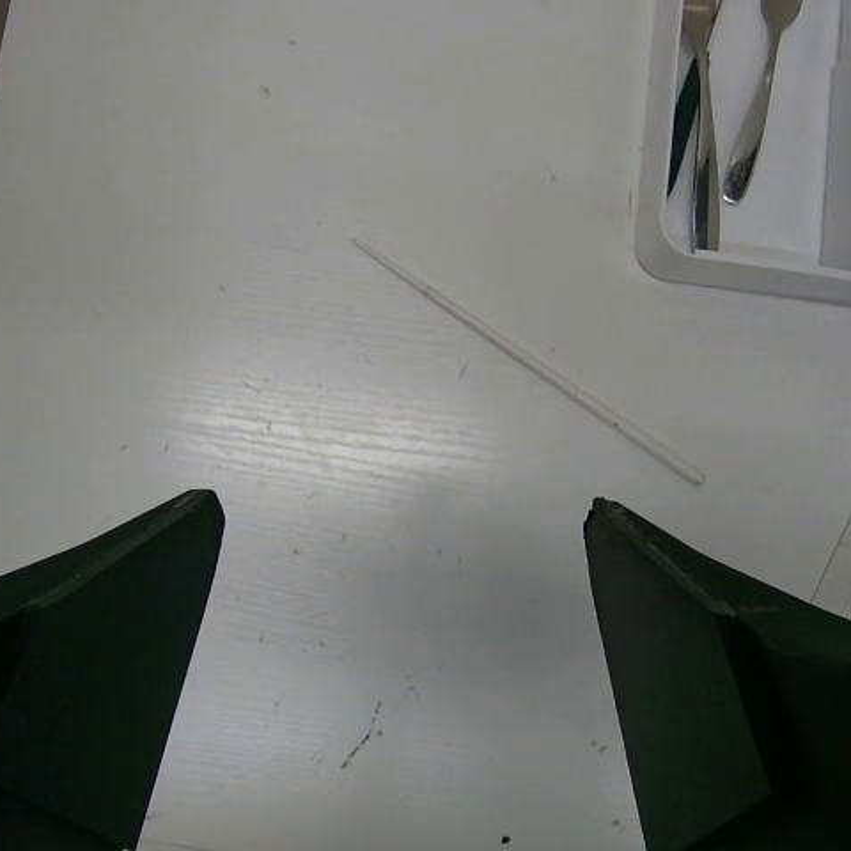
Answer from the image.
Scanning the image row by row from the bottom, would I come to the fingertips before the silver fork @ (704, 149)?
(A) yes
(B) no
(A) yes
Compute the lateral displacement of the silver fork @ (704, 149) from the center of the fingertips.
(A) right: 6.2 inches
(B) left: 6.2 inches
(A) right: 6.2 inches
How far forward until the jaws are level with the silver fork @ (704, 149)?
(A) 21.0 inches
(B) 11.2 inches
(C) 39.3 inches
(B) 11.2 inches
